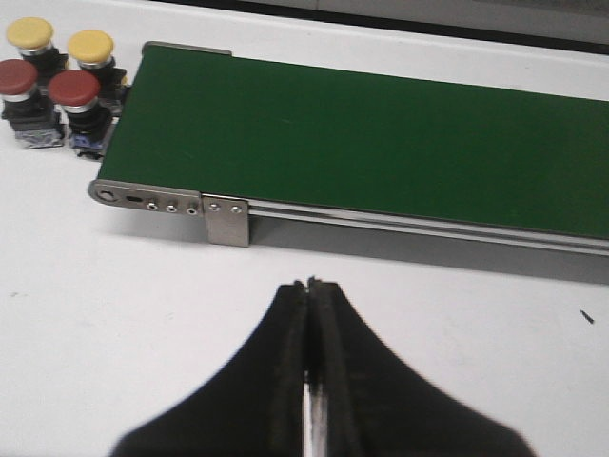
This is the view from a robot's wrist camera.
how far past the spot at pixel (376, 352) is the spot at pixel (586, 74), depth-wise
[a] 48.7 cm
[b] 93.6 cm
[c] 179.9 cm
[d] 25.4 cm
a
how far past the spot at pixel (240, 321) is the spot at pixel (165, 22), depth-wise
[a] 18.4 cm
[b] 34.7 cm
[c] 9.8 cm
a
how far past the spot at pixel (294, 320) is the spot at pixel (31, 152), depth-wise
[a] 32.9 cm
[b] 200.5 cm
[c] 109.8 cm
[d] 60.1 cm
a
Depth reading at the spot at pixel (22, 237)?
[a] 38.4 cm
[b] 24.6 cm
a
How far apart are the spot at pixel (240, 321) and the spot at pixel (31, 152) in real space, point to point?
[a] 13.1 cm
[b] 47.9 cm
[c] 25.1 cm
[d] 91.4 cm
c
